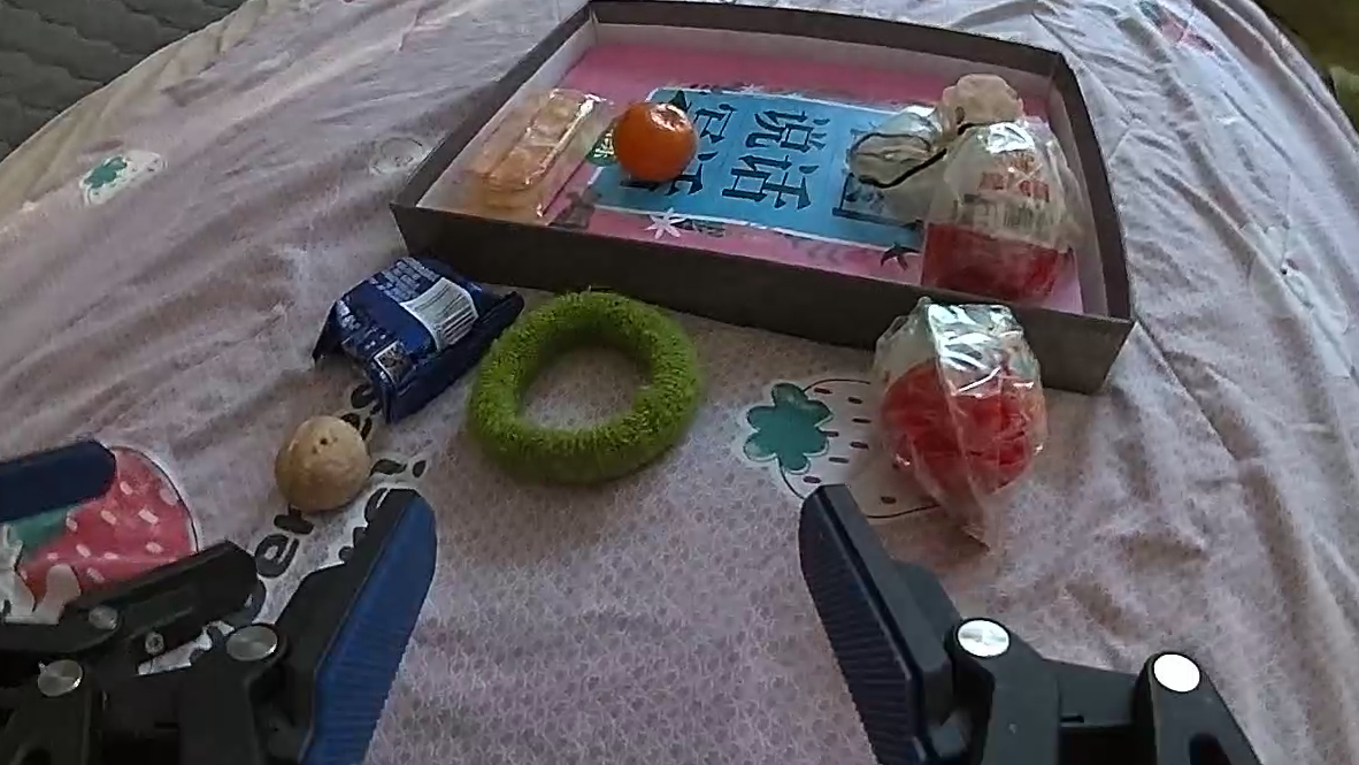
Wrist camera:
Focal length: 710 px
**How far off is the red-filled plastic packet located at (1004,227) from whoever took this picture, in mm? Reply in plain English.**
The camera sees the red-filled plastic packet located at (1004,227) at a depth of 209 mm.

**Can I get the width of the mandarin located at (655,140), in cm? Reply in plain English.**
The span of the mandarin located at (655,140) from edge to edge is 3.9 cm.

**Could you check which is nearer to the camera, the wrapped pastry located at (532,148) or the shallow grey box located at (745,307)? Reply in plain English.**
Depth-wise, of the wrapped pastry located at (532,148) and the shallow grey box located at (745,307), the nearer is the shallow grey box.

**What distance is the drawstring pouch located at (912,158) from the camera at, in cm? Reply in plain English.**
The distance between the lens and the drawstring pouch located at (912,158) is 28.1 cm.

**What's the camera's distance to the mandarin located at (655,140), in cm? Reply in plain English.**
The range from the camera to the mandarin located at (655,140) is 31.0 cm.

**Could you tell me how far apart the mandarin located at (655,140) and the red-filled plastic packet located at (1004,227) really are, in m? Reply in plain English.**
Measured in 3D, the distance from the mandarin located at (655,140) to the red-filled plastic packet located at (1004,227) is 0.158 m.

